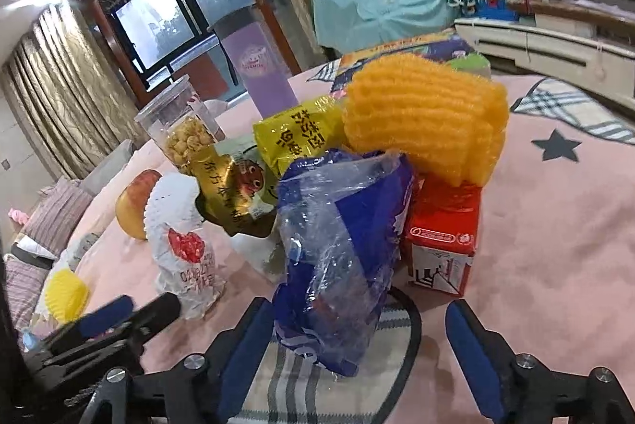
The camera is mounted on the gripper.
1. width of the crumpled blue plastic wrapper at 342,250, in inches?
About 1.8 inches.
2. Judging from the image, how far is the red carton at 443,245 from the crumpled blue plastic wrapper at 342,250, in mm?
About 45 millimeters apart.
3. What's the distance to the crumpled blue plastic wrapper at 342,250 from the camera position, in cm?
11.0 centimeters.
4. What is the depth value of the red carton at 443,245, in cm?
Around 12.4 centimeters.
